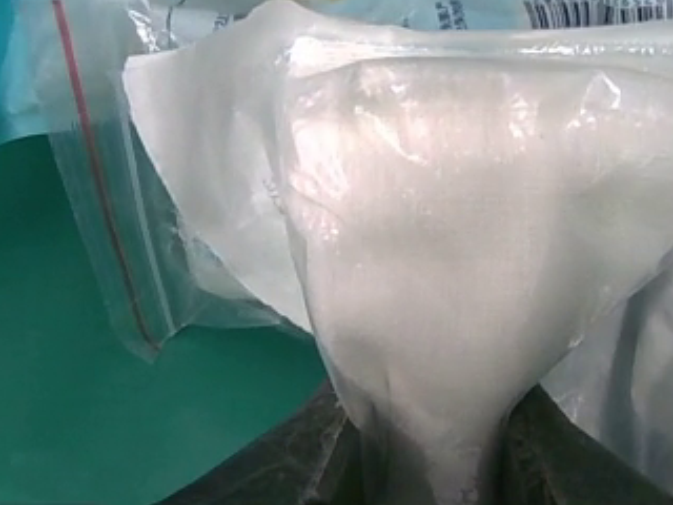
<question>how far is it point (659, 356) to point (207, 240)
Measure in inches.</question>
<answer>2.9</answer>
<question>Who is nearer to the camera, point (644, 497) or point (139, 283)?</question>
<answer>point (644, 497)</answer>
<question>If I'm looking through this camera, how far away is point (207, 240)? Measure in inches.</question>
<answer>5.2</answer>
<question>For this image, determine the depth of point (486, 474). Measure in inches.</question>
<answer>4.9</answer>
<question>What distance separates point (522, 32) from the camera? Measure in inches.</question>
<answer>4.6</answer>
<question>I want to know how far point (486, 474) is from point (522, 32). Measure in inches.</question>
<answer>2.6</answer>
